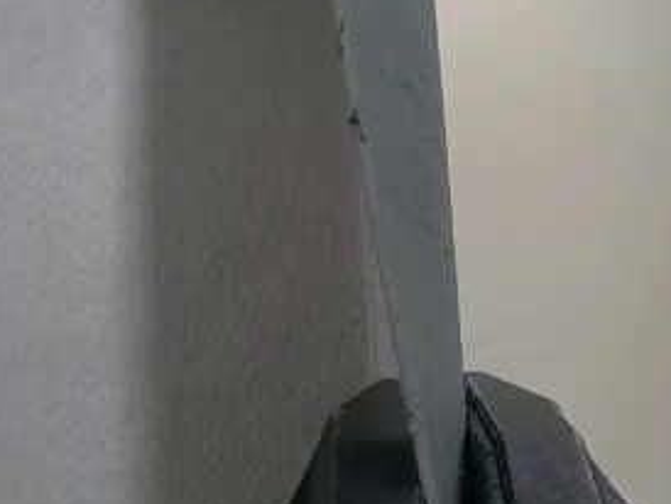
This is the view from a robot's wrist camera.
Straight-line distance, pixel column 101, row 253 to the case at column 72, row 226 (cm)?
0.5 cm
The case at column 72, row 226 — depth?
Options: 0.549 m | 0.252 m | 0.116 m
0.116 m
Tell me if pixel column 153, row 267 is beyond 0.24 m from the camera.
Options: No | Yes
No
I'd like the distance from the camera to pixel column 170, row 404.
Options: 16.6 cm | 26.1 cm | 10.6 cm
10.6 cm
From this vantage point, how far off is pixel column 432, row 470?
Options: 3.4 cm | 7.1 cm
7.1 cm
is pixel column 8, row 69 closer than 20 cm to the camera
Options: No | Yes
Yes
